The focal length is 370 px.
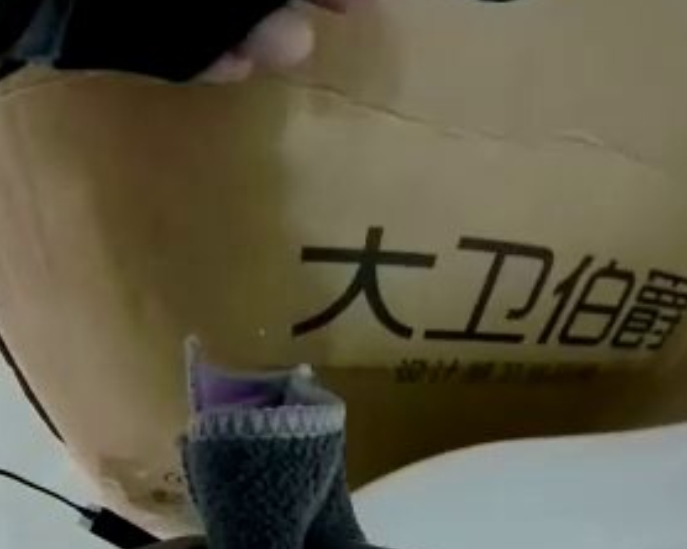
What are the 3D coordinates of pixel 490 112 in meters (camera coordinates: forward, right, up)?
(0.188, 0.075, 0.083)

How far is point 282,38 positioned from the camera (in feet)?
0.357

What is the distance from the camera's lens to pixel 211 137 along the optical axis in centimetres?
17.1

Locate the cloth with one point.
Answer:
(268, 461)

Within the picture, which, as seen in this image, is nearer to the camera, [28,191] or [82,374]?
[28,191]

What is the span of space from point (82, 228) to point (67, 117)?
61mm

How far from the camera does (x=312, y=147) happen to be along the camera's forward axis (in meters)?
0.183

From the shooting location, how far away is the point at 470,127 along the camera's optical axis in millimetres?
191

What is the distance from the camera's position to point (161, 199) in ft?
0.591

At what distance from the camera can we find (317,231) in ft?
0.670

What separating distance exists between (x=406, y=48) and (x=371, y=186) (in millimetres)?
68

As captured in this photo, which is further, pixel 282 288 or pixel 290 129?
pixel 282 288

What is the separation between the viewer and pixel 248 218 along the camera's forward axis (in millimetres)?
194

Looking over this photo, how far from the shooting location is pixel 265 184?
18.7 centimetres

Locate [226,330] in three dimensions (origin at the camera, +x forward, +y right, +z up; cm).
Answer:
(22.5, -7.4, -3.4)

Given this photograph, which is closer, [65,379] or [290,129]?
[290,129]

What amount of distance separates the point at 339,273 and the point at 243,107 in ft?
0.335

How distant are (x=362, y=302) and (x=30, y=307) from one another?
0.716 ft
